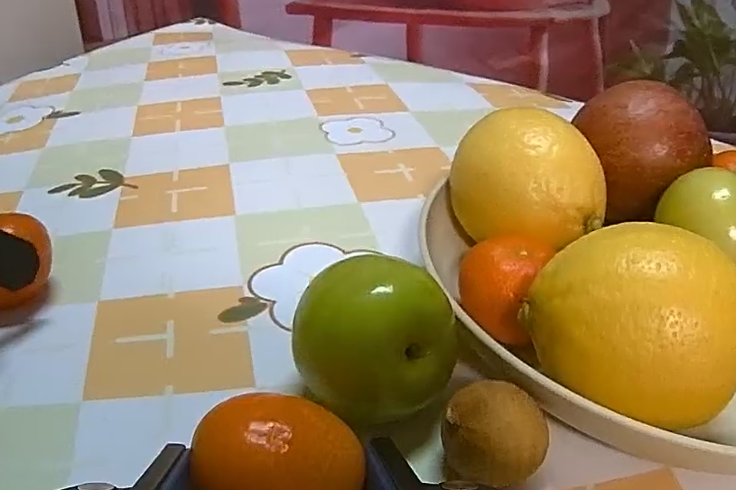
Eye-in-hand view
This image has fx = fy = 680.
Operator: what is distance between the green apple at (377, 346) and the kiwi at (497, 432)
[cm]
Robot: 3.7 cm.
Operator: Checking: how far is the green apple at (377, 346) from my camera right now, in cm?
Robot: 16.7 cm.
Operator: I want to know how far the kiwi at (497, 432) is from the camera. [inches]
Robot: 5.9 in.
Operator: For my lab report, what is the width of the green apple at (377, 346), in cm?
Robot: 4.3 cm.
